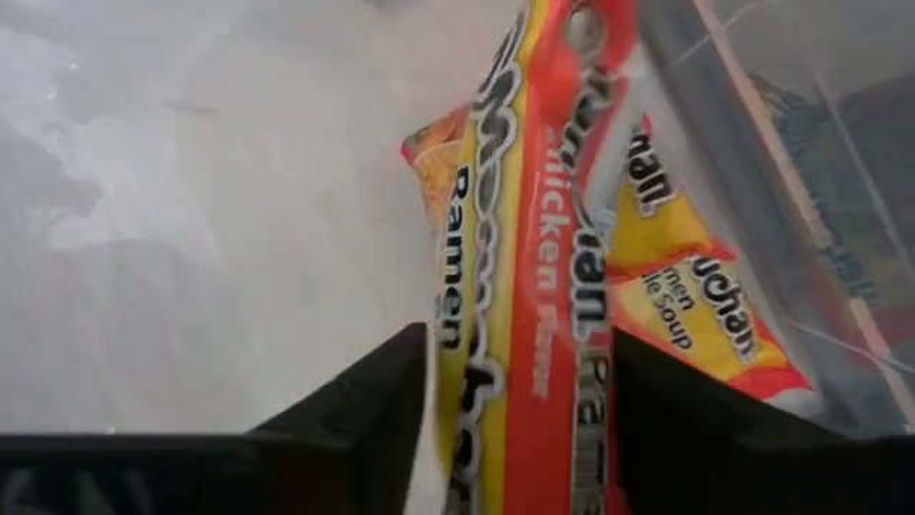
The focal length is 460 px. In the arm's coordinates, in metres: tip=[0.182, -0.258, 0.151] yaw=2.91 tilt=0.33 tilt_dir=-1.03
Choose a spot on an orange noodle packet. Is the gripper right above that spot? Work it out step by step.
Orange noodle packet: at (529, 272)
Where the gripper would land: (503, 339)
Gap right in the image: about 0.009 m
Gap up in the image: about 0.021 m
Image right, in the arm's axes = (cos(yaw), sin(yaw)) = (cos(2.91), sin(2.91)) = (-0.973, 0.230)
Image up, in the arm's axes = (-sin(yaw), cos(yaw)) = (-0.230, -0.973)
Move = gap right * image right + gap up * image up = 0.009 * (-0.973, 0.230) + 0.021 * (-0.230, -0.973) = (-0.014, -0.018) m
Target = tip + move = (0.182, -0.258) + (-0.014, -0.018) = (0.168, -0.276) m
Length of the move = sqrt((-0.014)^2 + (-0.018)^2) = 0.023 m
Lined up (within 0.02 m)? 0.023 >= 0.02, so no
